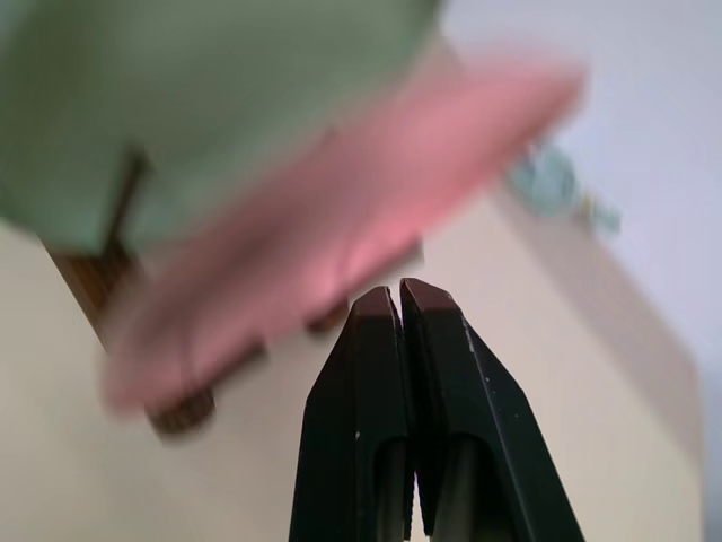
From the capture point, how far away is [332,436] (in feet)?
0.20

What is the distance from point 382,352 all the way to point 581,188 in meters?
0.64

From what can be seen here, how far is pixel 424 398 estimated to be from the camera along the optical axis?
68mm

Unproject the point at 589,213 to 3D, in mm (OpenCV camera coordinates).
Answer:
(325, -79, 616)

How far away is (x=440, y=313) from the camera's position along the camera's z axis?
0.249ft

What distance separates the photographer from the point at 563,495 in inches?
2.22

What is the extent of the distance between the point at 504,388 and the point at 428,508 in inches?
0.89

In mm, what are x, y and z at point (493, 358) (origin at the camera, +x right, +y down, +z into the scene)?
(22, 14, 72)

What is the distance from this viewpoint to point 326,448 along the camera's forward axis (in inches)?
2.37

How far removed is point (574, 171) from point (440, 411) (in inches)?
25.12

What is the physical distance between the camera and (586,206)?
620 millimetres

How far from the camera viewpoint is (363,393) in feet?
0.21

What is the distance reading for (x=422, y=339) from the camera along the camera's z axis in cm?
7.3

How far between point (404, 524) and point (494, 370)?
27 millimetres

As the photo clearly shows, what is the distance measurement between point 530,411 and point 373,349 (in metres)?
0.03

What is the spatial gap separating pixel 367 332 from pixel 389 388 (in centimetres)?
1.2

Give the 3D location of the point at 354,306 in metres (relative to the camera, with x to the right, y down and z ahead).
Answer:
(0.000, 0.007, 0.083)

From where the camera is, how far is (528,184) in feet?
1.82
